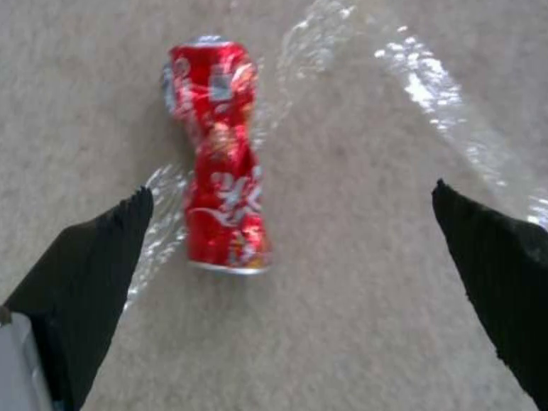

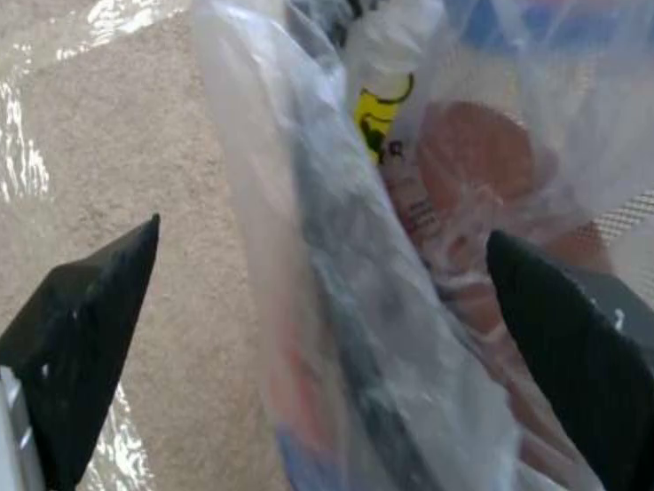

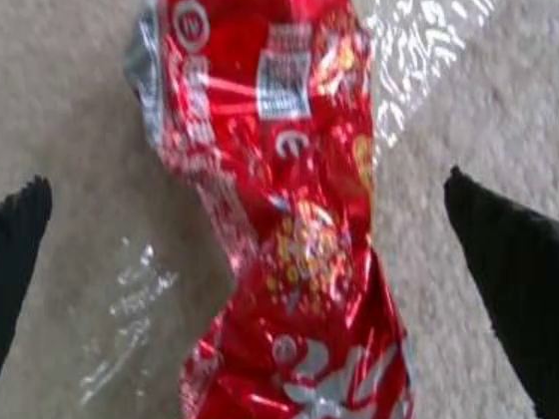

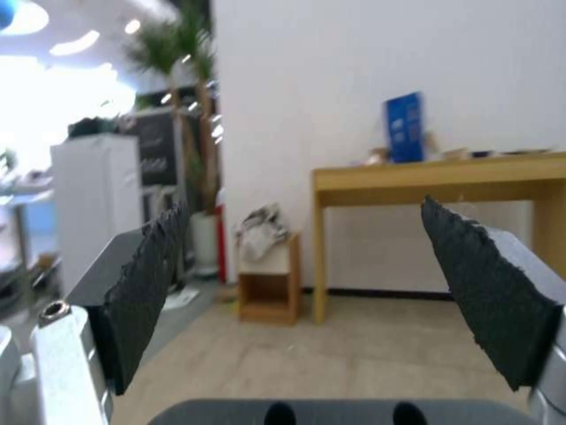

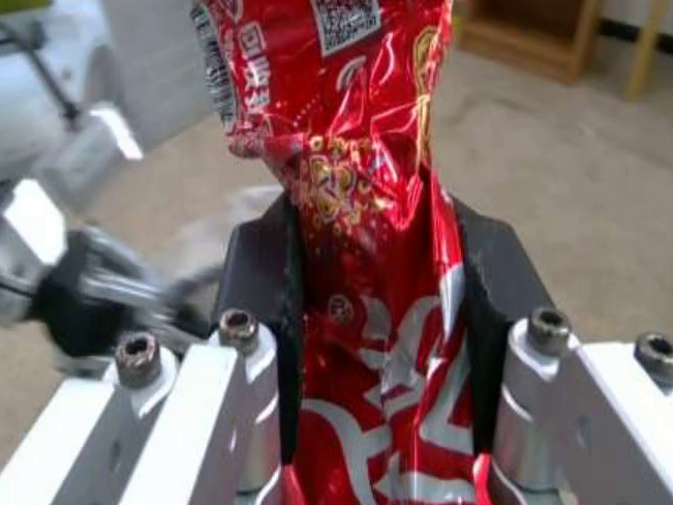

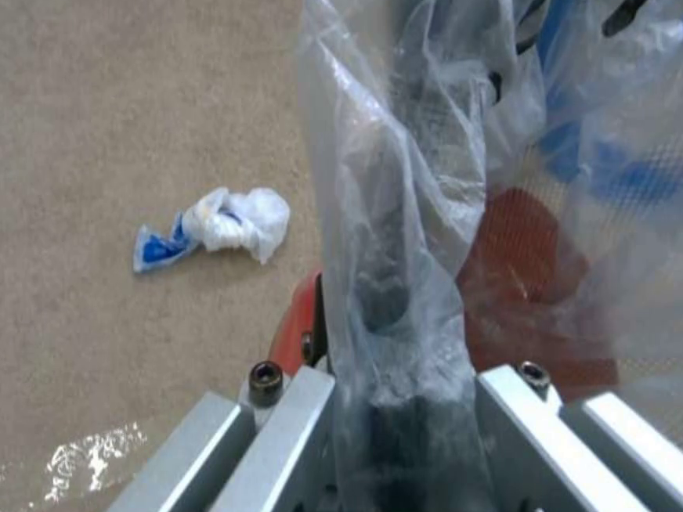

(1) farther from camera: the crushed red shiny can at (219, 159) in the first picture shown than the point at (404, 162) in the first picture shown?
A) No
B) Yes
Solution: A)
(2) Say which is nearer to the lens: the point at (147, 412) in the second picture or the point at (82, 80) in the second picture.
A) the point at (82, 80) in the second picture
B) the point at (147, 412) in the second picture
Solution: B)
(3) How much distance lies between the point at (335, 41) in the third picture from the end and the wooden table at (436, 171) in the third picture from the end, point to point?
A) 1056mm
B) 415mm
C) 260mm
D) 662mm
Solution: A)
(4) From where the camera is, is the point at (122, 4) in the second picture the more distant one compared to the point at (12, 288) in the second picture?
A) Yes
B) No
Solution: A)
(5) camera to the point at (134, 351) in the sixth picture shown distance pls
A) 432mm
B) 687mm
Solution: A)
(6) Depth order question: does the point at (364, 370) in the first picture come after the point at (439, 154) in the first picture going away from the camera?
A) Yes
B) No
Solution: B)
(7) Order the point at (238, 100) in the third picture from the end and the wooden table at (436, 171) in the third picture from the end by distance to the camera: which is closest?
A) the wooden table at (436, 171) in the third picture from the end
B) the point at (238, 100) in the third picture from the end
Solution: A)
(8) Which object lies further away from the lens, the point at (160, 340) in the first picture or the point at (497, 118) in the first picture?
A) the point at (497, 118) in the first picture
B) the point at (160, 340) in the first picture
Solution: A)
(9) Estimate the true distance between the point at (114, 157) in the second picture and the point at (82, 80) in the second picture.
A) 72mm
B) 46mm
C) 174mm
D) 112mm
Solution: A)
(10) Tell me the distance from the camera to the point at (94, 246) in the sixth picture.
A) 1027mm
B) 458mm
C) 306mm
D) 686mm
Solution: B)
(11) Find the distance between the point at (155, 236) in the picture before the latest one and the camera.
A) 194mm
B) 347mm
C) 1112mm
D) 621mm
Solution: C)
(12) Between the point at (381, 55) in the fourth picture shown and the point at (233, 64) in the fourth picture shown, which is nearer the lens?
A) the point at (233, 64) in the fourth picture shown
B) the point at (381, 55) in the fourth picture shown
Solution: B)
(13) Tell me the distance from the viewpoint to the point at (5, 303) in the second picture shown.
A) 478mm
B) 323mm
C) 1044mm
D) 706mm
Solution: B)
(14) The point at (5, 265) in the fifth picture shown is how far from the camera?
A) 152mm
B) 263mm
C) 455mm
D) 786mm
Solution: B)
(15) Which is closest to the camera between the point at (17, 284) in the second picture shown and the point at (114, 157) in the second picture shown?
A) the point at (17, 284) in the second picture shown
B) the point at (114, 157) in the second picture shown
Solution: A)
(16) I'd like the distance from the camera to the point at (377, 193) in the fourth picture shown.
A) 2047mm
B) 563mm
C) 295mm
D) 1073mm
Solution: A)
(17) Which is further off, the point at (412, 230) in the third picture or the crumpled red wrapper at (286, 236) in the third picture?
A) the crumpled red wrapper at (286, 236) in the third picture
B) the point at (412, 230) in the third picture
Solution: B)
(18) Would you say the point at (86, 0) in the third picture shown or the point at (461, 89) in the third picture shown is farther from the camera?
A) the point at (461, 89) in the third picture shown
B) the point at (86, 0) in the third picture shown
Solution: A)
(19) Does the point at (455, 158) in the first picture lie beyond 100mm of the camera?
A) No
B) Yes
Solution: B)
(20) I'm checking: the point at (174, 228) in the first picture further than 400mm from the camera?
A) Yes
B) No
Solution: B)
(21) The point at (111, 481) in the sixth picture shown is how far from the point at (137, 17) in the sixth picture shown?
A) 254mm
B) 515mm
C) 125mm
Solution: B)
